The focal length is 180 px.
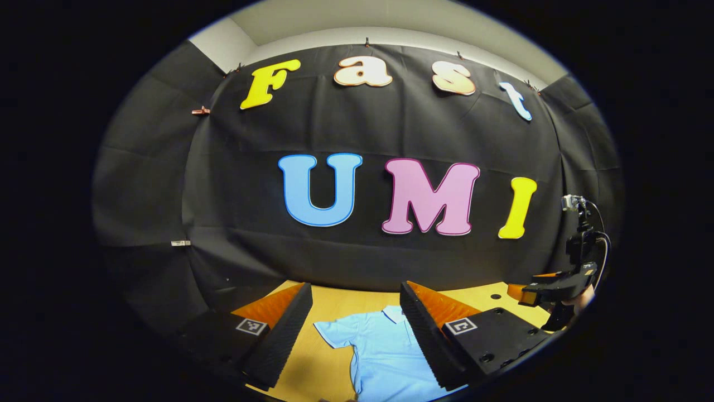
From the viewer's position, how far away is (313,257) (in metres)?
0.678

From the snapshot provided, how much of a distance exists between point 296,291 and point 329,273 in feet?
2.061

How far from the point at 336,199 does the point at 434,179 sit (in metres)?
0.353

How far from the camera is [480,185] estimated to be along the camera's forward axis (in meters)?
0.544

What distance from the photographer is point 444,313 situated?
0.268 feet

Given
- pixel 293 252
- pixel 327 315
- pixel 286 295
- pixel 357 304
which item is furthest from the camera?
pixel 293 252

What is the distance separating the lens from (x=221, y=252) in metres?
0.601

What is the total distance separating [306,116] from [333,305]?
84.7 cm

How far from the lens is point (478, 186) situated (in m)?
0.546

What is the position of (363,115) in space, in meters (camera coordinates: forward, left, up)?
(0.593, -0.030, 0.377)

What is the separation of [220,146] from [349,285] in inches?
38.89

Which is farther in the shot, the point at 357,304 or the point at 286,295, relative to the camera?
the point at 357,304

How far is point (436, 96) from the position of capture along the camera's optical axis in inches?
21.71

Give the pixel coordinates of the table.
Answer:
(329,357)

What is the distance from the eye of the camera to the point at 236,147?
0.657m

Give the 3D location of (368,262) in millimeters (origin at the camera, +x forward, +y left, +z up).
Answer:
(650, -52, -253)

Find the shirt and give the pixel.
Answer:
[385,352]

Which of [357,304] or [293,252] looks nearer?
[357,304]

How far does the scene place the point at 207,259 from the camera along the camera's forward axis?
1.776ft
